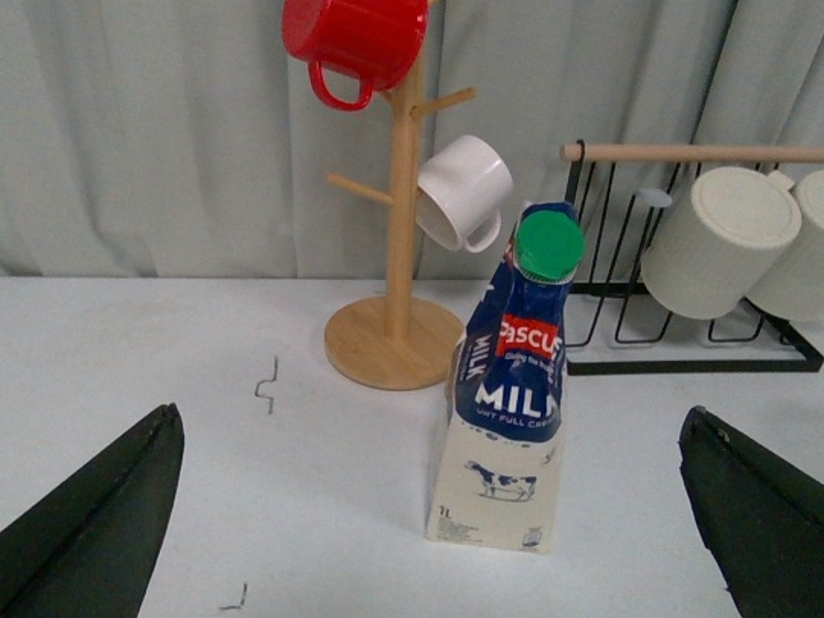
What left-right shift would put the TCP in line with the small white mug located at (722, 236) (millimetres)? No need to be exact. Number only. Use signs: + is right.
236
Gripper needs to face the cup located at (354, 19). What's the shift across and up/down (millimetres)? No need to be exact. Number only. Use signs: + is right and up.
[-15, 26]
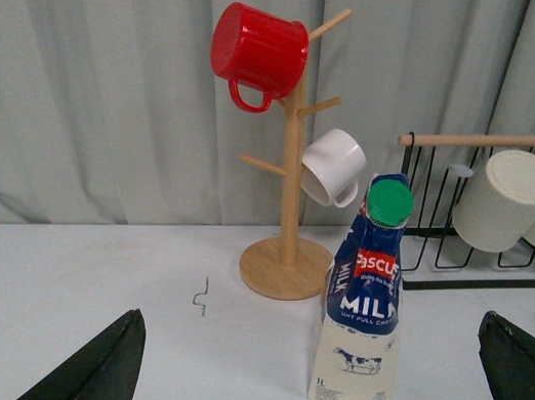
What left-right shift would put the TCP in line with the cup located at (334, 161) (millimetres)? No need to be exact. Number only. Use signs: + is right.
68
